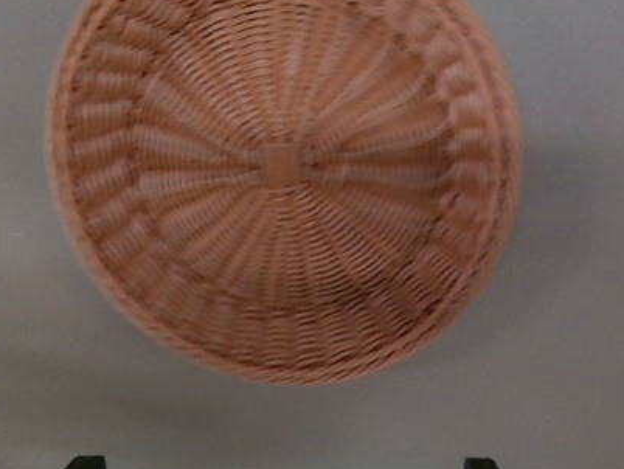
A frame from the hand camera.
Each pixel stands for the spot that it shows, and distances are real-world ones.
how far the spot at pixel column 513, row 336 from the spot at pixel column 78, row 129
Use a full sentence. The spot at pixel column 513, row 336 and the spot at pixel column 78, row 129 are 33 centimetres apart.
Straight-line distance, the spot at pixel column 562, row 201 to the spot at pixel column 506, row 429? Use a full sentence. As the crow flies, the spot at pixel column 562, row 201 to the spot at pixel column 506, row 429 is 19 centimetres.
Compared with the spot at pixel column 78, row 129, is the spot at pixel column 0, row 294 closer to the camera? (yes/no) no
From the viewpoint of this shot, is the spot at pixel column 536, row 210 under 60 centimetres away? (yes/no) yes
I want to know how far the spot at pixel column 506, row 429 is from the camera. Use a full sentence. Looking through the camera, the spot at pixel column 506, row 429 is about 47 centimetres away.
